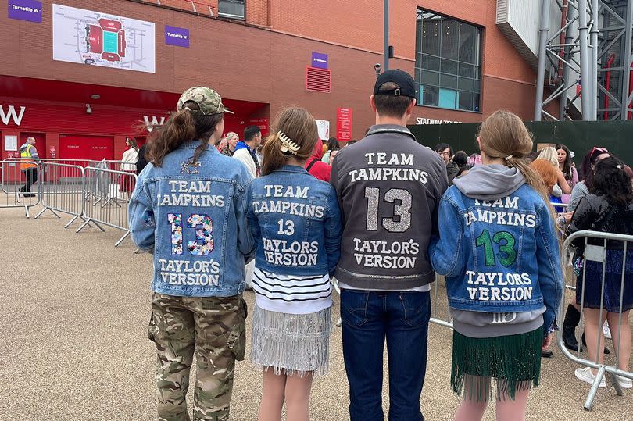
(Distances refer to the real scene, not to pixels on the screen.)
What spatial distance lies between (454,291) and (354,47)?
2482 cm

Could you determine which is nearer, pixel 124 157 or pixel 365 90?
pixel 124 157

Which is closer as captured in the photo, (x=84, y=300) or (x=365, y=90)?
(x=84, y=300)

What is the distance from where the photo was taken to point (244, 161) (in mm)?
6086

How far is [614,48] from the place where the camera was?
30.4 m

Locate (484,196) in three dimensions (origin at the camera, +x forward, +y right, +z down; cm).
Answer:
(225, 76, -6)

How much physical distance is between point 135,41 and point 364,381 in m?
19.8

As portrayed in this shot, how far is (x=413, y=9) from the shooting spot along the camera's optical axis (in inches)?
1057

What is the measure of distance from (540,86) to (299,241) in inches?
1239

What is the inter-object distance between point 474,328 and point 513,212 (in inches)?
22.4

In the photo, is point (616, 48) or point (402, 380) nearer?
point (402, 380)

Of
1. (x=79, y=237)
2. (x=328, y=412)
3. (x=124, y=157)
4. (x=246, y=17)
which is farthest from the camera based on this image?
(x=246, y=17)

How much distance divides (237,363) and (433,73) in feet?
91.1

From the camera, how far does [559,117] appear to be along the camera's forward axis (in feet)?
104

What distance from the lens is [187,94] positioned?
249cm

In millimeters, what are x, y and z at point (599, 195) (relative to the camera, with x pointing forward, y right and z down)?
(3865, 2198, -115)

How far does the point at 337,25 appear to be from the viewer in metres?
24.7

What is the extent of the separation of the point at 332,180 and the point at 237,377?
205 centimetres

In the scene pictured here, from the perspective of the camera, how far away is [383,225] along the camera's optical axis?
89.8 inches

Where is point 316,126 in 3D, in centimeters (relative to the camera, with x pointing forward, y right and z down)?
(259, 0, -44)

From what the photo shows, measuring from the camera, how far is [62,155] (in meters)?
21.0

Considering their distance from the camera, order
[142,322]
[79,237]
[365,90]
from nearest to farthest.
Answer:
[142,322] → [79,237] → [365,90]

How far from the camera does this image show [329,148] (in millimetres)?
9539
